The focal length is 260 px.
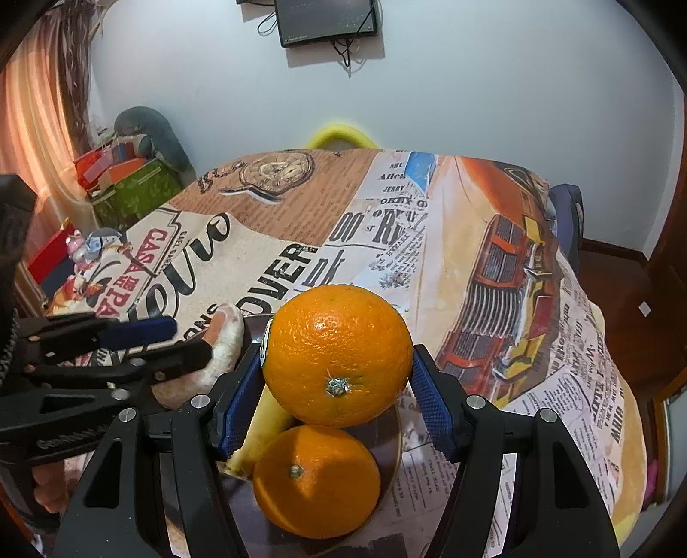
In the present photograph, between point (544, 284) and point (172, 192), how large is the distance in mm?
1691

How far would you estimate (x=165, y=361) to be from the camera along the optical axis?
4.36 inches

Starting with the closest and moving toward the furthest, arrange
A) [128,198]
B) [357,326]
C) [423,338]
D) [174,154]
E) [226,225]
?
[357,326], [423,338], [226,225], [128,198], [174,154]

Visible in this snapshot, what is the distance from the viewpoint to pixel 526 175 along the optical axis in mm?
346

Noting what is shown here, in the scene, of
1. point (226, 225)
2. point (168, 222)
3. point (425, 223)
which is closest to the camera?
point (425, 223)

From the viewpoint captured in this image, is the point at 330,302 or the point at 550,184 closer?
the point at 330,302

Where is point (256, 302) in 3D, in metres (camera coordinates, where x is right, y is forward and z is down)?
(-0.079, 0.260, 0.018)

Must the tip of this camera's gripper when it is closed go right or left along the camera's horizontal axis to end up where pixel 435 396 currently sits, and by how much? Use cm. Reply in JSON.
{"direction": "right", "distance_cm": 3.1}

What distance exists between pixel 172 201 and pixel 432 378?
1.591 ft

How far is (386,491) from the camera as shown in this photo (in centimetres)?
11.9

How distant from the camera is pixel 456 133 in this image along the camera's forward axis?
917 mm

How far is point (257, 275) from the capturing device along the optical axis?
291mm

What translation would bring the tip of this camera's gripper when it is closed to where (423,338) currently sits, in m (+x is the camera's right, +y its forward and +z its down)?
(0.070, 0.073, 0.007)

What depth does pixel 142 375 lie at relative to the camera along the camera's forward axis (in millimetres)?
92

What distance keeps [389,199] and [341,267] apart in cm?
13.3

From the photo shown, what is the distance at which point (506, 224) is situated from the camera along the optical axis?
0.268m

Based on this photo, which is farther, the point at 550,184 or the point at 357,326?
the point at 550,184

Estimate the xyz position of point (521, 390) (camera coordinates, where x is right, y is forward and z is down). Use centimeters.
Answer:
(14.2, 15.4, 8.0)

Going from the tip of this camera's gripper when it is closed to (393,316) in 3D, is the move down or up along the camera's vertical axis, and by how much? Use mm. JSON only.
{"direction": "up", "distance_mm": 24}

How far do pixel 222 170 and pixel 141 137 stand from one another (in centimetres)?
116.6

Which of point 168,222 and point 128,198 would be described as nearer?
point 168,222

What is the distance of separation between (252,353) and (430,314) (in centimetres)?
16.2

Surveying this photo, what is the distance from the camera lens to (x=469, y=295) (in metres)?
0.222

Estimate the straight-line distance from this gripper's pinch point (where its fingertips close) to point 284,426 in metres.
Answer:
0.057

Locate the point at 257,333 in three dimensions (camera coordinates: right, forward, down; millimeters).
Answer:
(-63, 207, 40)

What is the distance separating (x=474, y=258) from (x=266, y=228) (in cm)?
26.2

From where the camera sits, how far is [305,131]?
1070 mm
